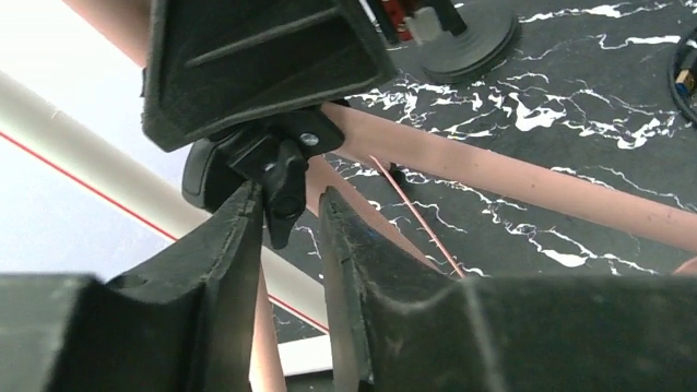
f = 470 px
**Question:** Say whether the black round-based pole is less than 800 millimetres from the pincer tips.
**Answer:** yes

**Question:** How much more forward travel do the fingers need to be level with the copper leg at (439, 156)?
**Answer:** 11 millimetres forward.

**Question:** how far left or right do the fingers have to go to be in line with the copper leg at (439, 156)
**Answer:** Probably 49 millimetres to the right.

